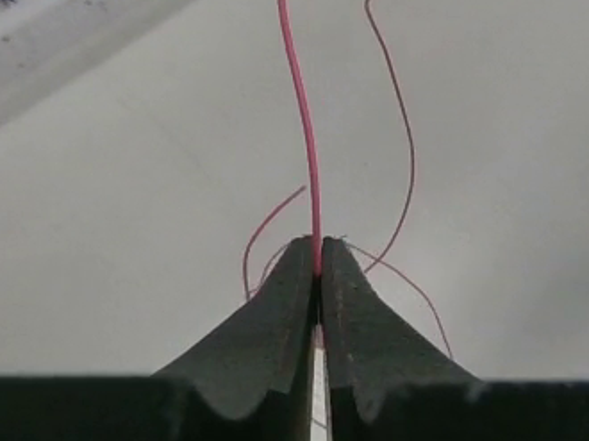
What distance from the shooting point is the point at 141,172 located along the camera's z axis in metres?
0.460

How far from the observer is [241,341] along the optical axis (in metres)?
0.093

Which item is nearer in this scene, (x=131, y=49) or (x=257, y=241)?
(x=257, y=241)

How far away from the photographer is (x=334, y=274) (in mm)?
120

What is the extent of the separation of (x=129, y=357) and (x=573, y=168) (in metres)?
0.320

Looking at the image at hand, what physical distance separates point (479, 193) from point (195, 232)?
0.190 meters

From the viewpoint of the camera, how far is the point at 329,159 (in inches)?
18.51

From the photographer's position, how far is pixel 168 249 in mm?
444

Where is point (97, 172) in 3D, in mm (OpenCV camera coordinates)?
(-127, -32, 458)

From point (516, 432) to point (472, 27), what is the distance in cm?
52.0

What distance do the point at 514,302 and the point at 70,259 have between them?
280 millimetres

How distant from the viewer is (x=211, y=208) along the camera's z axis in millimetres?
454

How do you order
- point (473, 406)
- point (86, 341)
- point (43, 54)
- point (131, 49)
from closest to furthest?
point (473, 406) < point (86, 341) < point (43, 54) < point (131, 49)

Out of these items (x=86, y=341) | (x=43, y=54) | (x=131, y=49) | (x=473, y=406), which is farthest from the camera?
(x=131, y=49)

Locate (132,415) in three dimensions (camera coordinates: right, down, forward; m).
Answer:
(-0.008, 0.009, 0.034)

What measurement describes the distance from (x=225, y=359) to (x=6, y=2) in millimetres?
475

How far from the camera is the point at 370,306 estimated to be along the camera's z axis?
0.345 feet

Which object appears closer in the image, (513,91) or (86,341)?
(86,341)

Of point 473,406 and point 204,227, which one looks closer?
point 473,406

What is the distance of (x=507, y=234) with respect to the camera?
460 mm

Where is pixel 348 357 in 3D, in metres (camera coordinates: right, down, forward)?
(0.007, 0.017, 0.086)

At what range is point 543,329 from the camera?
44.1 cm
